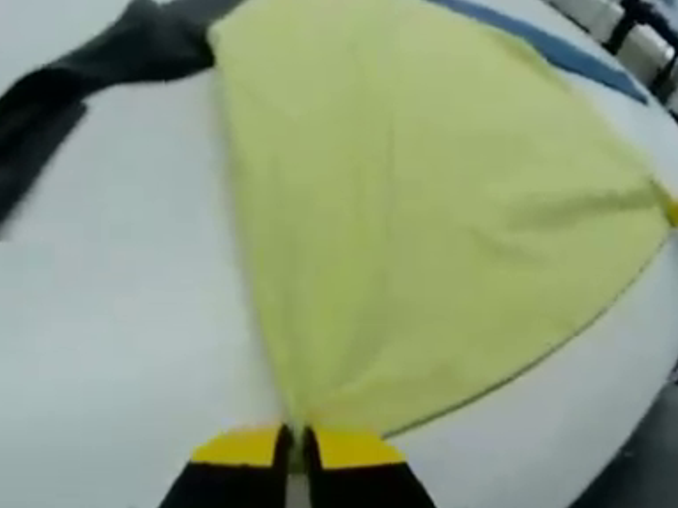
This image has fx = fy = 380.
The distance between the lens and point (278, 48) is 22.6 cm.
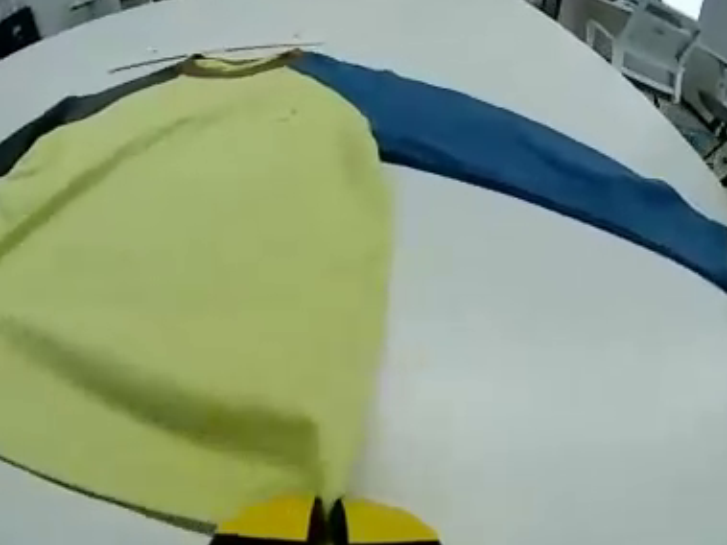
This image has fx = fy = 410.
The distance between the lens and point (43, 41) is 77.3 cm.
